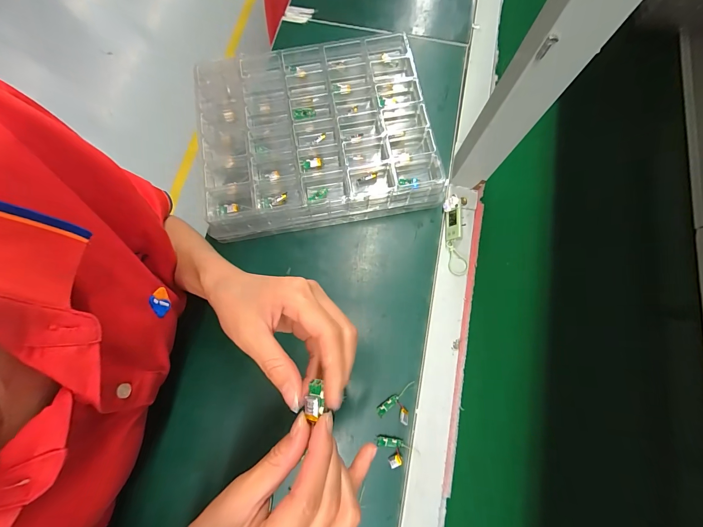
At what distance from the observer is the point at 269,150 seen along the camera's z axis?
0.412 metres

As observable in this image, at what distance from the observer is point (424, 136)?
40.2 cm

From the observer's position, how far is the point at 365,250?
400 millimetres

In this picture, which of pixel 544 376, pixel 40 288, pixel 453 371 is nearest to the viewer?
pixel 40 288

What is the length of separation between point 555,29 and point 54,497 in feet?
1.545

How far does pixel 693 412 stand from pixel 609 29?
885mm

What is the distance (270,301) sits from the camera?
212 mm

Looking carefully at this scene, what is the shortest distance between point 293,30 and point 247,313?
51.5 centimetres

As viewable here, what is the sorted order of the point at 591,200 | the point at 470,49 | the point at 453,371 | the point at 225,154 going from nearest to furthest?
the point at 453,371 < the point at 225,154 < the point at 470,49 < the point at 591,200

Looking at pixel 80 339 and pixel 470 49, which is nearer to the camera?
pixel 80 339

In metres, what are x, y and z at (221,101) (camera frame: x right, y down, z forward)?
(-0.181, -0.224, 0.429)

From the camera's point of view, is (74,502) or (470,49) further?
(470,49)

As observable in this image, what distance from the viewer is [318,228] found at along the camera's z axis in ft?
1.342

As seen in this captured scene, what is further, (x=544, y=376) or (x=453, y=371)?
(x=544, y=376)

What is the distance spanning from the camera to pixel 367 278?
392 mm

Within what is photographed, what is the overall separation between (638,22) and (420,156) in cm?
46.4

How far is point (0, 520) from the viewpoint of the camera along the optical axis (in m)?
0.159

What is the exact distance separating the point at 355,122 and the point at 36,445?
41.7 centimetres

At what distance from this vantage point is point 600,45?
0.717ft

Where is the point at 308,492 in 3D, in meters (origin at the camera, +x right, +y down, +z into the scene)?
(-0.024, 0.124, 0.168)

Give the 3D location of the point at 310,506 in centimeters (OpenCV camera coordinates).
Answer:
(-2.2, 13.1, 16.7)

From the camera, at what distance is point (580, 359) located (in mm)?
830

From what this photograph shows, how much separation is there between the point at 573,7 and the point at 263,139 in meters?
0.336
